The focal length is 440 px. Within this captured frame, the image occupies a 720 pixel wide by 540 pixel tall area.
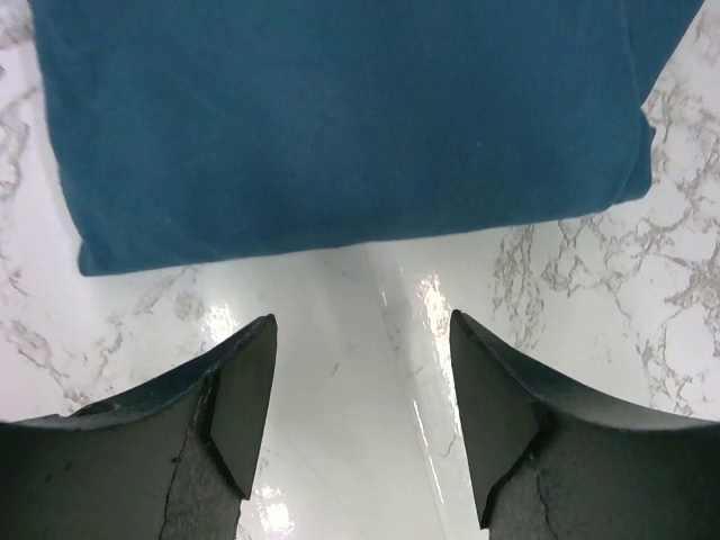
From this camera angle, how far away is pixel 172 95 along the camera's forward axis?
6.21 inches

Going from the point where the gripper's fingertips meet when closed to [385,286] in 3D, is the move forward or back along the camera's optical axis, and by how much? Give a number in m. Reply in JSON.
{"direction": "forward", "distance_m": 0.043}

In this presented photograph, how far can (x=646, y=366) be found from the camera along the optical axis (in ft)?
0.658

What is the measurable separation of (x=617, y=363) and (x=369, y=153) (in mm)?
147

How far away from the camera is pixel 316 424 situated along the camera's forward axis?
18.9 centimetres

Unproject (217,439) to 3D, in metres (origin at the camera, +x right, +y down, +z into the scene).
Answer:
(-0.031, 0.035, 0.091)

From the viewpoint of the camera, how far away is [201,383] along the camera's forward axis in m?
0.089

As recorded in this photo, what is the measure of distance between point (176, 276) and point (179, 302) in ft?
0.036

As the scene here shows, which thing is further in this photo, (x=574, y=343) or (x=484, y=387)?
(x=574, y=343)

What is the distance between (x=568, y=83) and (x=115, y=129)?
163 mm

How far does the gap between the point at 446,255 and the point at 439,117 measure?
62mm

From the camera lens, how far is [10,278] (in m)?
0.182

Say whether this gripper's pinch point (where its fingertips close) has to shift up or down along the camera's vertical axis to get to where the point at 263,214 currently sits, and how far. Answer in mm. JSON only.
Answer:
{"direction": "up", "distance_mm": 40}

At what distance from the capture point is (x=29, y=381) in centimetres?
18.1

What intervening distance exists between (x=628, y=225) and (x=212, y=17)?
0.638 feet

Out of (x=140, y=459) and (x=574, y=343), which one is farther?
(x=574, y=343)

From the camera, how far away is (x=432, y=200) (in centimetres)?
16.4

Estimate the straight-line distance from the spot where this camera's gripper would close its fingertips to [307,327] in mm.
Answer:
47

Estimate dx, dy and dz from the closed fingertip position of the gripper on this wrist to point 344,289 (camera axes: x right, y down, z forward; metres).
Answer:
(-0.008, -0.011, 0.042)

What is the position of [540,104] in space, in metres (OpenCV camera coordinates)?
(0.062, -0.060, 0.157)

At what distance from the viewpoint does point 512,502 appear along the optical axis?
88mm

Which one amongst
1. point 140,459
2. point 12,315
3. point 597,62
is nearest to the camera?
point 140,459

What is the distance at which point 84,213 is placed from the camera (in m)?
0.161

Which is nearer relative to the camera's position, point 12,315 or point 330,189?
point 330,189

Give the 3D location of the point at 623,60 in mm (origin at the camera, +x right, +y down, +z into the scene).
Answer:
(91, -75, 155)

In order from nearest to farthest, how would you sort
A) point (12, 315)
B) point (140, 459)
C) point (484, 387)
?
point (140, 459)
point (484, 387)
point (12, 315)

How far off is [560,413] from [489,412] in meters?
0.035
